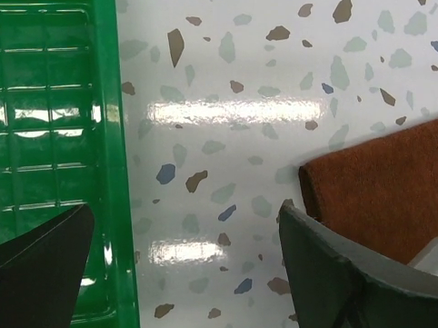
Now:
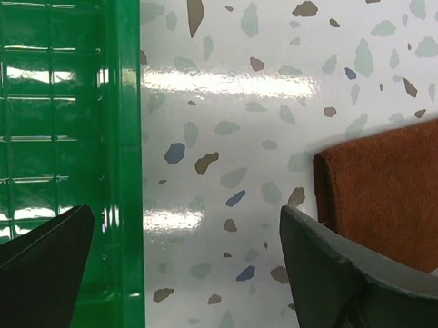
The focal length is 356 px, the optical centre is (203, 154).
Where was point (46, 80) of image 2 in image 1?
[45, 114]
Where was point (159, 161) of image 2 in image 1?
[152, 182]
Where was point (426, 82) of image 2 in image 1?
[403, 90]
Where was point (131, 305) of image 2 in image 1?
[125, 314]
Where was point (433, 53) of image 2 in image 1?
[406, 63]
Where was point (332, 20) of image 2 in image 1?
[304, 41]
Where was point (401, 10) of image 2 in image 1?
[370, 27]
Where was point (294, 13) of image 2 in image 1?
[268, 37]
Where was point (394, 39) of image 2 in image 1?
[366, 53]
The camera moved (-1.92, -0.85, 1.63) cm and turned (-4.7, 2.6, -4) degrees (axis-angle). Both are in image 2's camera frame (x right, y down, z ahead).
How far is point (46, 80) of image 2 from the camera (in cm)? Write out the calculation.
Same point in image 1: (45, 114)
Lens distortion: small
Corrected for the turn = (45, 114) rotated by (4.7, -2.6, 4) degrees = (27, 71)
Parallax in x = 27 − 46 = -19 px
Pixels from centre = 27 − 203 = -176 px
Depth = (focal length × move right − pixels from centre × move ahead) / parallax = (356 × (-1.92) − (-176) × 1.63) / (-19) = (-683.52 − (-286.88)) / (-19) = -396.64 / (-19) = 20.9 cm
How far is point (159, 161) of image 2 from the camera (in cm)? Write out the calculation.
Same point in image 1: (152, 182)
Lens distortion: small
Corrected for the turn = (152, 182) rotated by (4.7, -2.6, 4) degrees = (135, 149)
Parallax in x = 135 − 159 = -24 px
Pixels from centre = 135 − 203 = -68 px
Depth = (focal length × move right − pixels from centre × move ahead) / parallax = (356 × (-1.92) − (-68) × 1.63) / (-24) = (-683.52 − (-110.84)) / (-24) = -572.68 / (-24) = 23.9 cm
